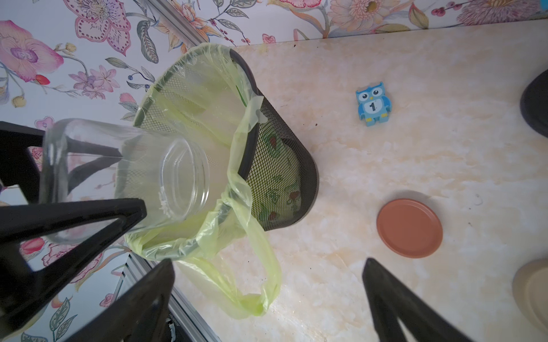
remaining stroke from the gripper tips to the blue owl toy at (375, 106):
0.30 metres
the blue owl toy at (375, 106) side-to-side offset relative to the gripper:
0.20 metres right
